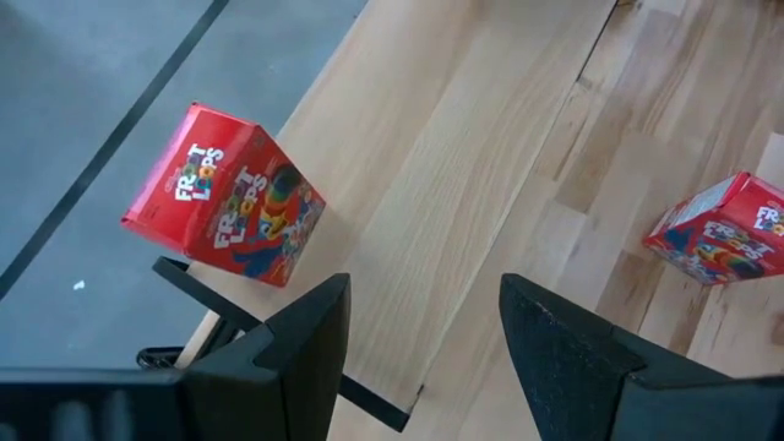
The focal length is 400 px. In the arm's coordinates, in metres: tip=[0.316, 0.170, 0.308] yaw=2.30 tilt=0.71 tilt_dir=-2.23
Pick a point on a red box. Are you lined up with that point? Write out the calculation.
Red box: at (227, 195)
Going straight down, the gripper lands at: (455, 348)
Offset right in the picture ≈ -0.102 m
Offset up in the picture ≈ 0.060 m
Picture right, in the arm's axes = (cos(yaw), sin(yaw)) = (cos(2.30), sin(2.30)) = (-0.666, 0.746)
Picture up, in the arm's axes = (-sin(yaw), cos(yaw)) = (-0.746, -0.666)
Move = offset right × picture right + offset up × picture up = -0.102 × (-0.666, 0.746) + 0.060 × (-0.746, -0.666) = (0.023, -0.116) m
New position = tip + move = (0.316, 0.170) + (0.023, -0.116) = (0.339, 0.054) m
Distance to move = √(0.023² + (-0.116)²) = 0.118 m
Lined up (within 0.02 m)? 0.118 ≥ 0.02, so no
